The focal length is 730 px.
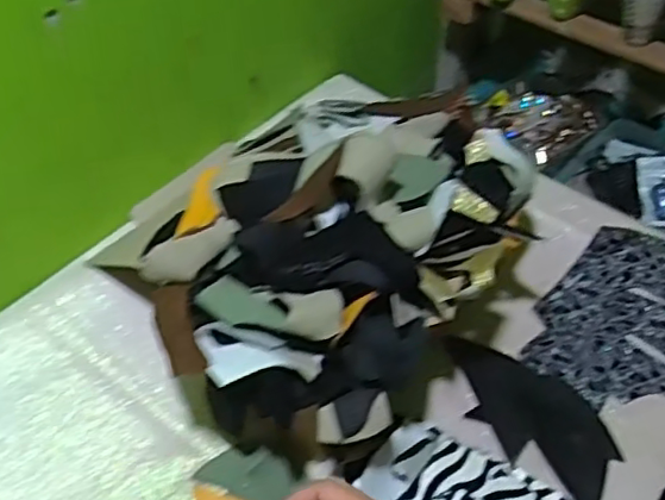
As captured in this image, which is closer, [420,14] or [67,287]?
[67,287]

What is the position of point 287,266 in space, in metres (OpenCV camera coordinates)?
(-0.035, 0.012, 0.573)

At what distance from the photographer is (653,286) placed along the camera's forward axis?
0.758 m

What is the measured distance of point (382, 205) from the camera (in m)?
0.664

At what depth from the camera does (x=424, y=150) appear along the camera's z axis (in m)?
0.685

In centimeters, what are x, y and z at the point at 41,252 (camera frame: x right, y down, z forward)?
(-30.4, 0.3, 76.8)

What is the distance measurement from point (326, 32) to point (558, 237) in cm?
39.9

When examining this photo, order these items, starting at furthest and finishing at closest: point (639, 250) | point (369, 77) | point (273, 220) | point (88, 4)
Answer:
point (369, 77), point (639, 250), point (88, 4), point (273, 220)

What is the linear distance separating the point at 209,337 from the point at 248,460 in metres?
0.144

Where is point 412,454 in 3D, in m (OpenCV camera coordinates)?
(0.068, 0.173, 0.620)

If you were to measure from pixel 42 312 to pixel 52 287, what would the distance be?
0.031 metres

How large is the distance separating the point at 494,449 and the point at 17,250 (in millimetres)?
509

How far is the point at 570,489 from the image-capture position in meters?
0.628

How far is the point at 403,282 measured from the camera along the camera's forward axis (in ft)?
1.907

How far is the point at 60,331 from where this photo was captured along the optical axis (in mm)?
740

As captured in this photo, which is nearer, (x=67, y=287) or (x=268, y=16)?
(x=67, y=287)

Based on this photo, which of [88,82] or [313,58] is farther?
[313,58]

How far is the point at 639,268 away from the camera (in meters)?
0.770

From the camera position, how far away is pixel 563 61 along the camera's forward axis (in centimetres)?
124.5

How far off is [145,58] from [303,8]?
0.752ft

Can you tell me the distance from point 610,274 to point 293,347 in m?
0.387

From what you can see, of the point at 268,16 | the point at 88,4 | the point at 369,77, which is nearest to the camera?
the point at 88,4

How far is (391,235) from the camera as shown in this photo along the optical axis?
0.595m
